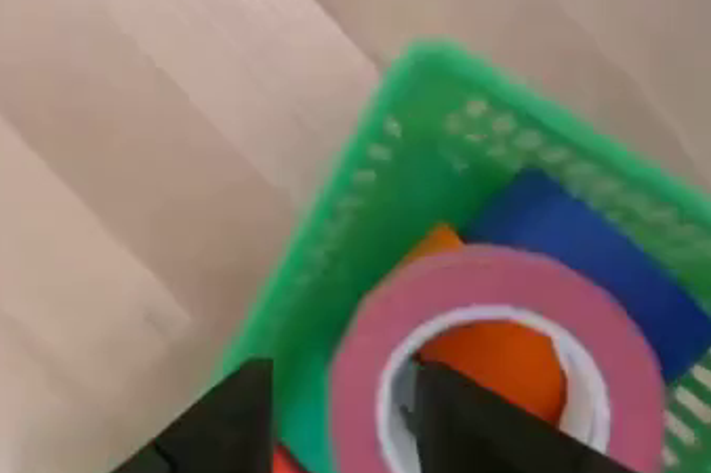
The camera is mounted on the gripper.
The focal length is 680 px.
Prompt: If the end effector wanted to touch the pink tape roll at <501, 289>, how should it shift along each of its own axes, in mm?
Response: right: 29 / up: 10 / forward: 22

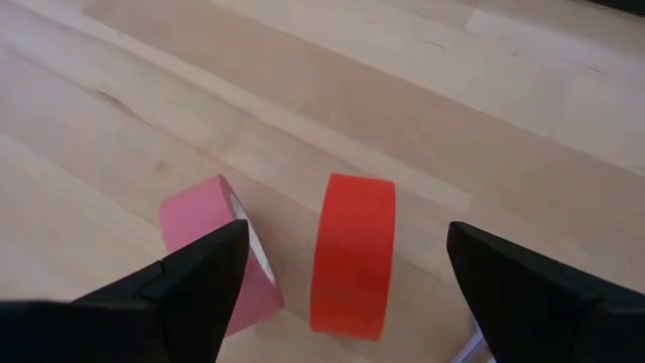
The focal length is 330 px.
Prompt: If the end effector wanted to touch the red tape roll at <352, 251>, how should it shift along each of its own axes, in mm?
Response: left: 1 / down: 0 / back: 8

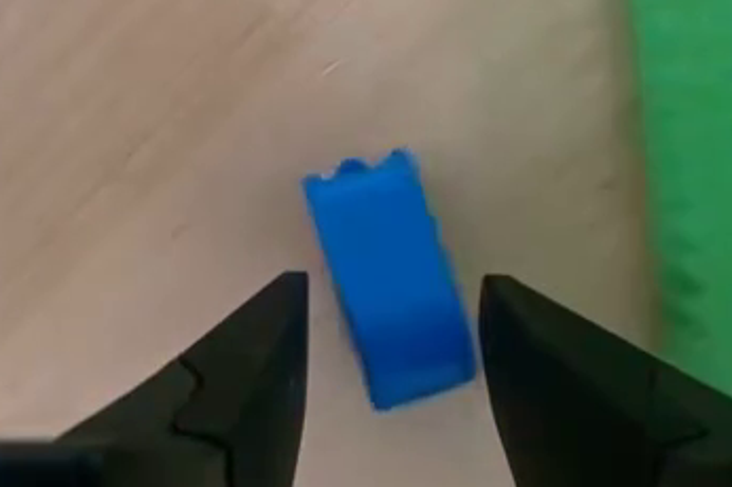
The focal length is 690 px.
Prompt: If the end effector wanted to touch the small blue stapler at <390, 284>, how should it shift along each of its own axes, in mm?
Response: left: 3 / up: 7 / back: 4

